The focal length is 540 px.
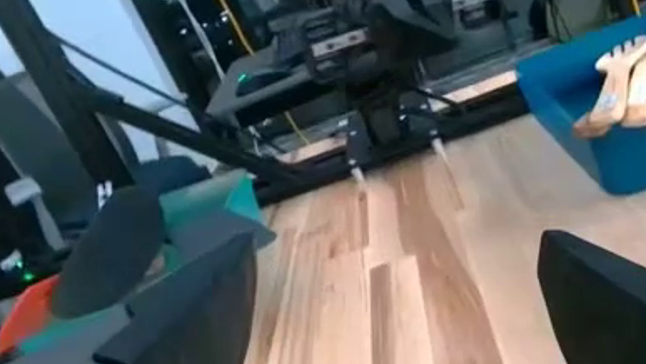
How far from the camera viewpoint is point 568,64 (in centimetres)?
62.1

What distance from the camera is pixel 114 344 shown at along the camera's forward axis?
0.214ft

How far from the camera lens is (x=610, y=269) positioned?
0.084 m

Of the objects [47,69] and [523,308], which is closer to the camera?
[523,308]

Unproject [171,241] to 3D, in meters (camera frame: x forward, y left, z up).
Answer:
(0.553, 0.150, -0.058)

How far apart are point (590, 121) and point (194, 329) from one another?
1.264 ft

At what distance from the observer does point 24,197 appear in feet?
6.190

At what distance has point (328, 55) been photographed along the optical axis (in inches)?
17.60

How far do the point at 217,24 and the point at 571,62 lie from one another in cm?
336.4

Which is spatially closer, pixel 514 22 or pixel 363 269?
pixel 363 269

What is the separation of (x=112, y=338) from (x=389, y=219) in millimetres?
506

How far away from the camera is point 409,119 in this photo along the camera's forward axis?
0.698 m

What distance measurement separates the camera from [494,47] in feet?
11.275

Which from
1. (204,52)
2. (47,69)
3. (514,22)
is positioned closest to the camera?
(47,69)

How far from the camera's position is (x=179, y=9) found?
3676 mm

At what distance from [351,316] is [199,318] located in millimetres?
386

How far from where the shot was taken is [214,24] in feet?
12.120

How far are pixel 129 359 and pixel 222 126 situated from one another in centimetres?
112.4

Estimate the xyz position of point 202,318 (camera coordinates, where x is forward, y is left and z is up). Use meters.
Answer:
(0.078, 0.017, -0.019)

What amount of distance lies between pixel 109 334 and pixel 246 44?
12.455 ft

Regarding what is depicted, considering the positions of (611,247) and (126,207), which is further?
(126,207)

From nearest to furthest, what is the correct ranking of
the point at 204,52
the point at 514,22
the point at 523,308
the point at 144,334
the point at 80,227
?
the point at 144,334
the point at 523,308
the point at 80,227
the point at 514,22
the point at 204,52

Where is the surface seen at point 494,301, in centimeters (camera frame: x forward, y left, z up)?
(39.2, -12.6, -8.7)
